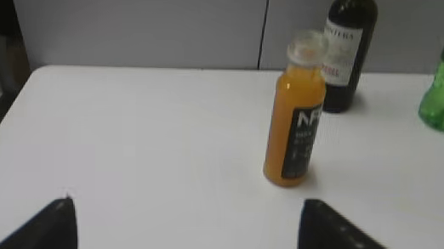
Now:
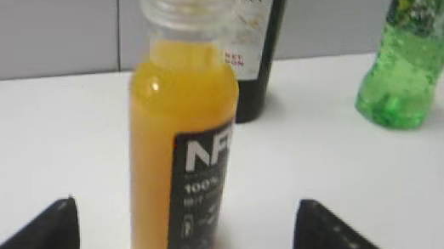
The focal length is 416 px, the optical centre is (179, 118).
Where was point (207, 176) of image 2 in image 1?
[306, 130]
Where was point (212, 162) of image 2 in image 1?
[309, 124]
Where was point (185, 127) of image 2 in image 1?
[299, 104]
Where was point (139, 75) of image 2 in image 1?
[281, 79]
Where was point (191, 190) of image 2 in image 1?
[298, 136]
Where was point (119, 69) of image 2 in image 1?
[258, 68]
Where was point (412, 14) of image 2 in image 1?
out of view
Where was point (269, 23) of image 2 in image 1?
[358, 52]
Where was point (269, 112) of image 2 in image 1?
[355, 108]
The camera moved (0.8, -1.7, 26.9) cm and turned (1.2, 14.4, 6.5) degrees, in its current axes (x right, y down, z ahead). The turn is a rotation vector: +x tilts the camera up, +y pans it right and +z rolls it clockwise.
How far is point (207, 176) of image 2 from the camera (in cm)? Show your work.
Same point in image 1: (306, 130)
Lens distortion: small
With the camera's turn undone = (306, 130) rotated by (-1.2, -14.4, -6.5) degrees = (199, 130)
Disparity in y = 130 - 176 = -46 px
Pixels from centre = 130 - 118 = 12 px
Depth = (focal length * move down - pixels from centre * move ahead) / disparity = (416 * (-1.7) - 12 * 26.9) / (-46) = (-707.2 - 322.8) / (-46) = -1030 / (-46) = 22.4 cm
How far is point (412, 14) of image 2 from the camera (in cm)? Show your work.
Same point in image 1: out of view, so can't triangulate
Depth ≈ 34.2 cm
